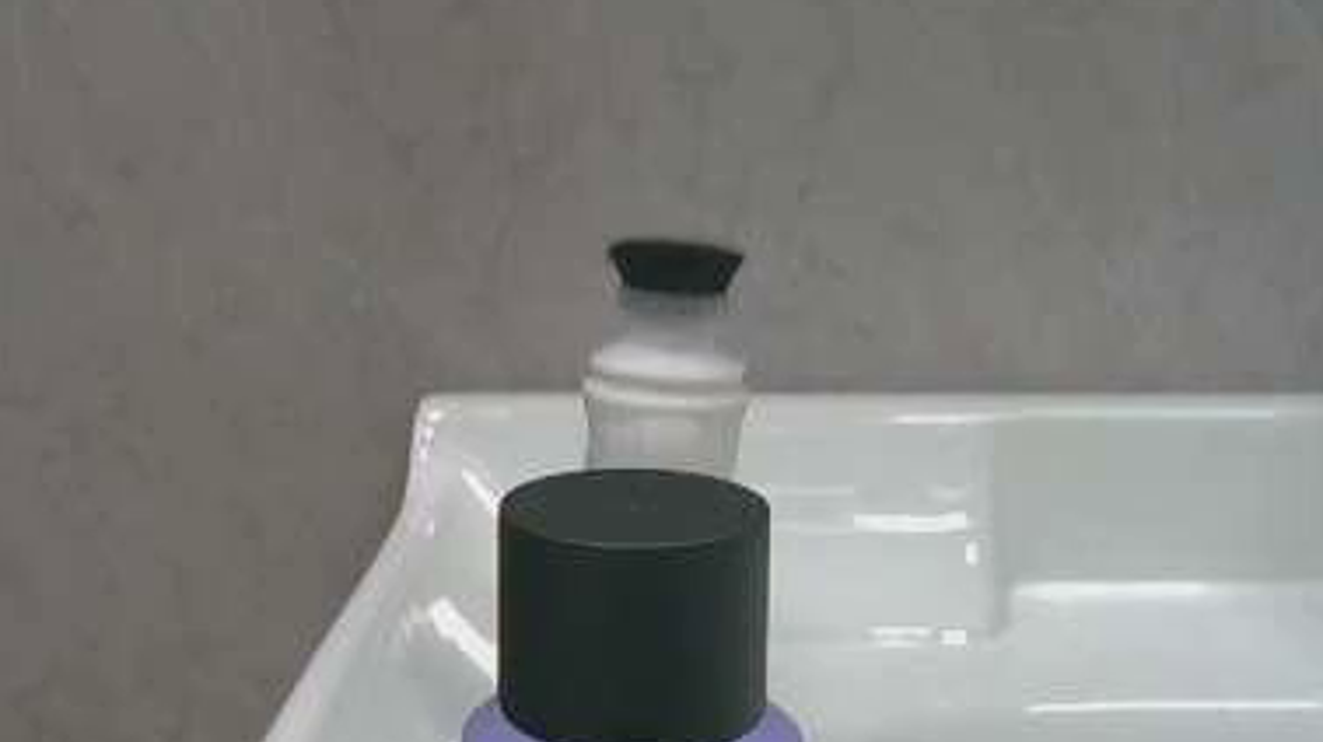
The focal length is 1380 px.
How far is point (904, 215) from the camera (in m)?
0.51
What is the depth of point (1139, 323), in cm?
51.9
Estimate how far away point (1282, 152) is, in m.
0.50
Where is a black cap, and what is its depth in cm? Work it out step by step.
Pixel: (635, 572)
Opposite edges: (498, 612), (764, 612)
Size in the image = 764 - 498 = 266 px
True size ≈ 3.6 cm
Depth = focal length * true size / size in the image = 1380 * 3.6 / 266 = 18.7 cm
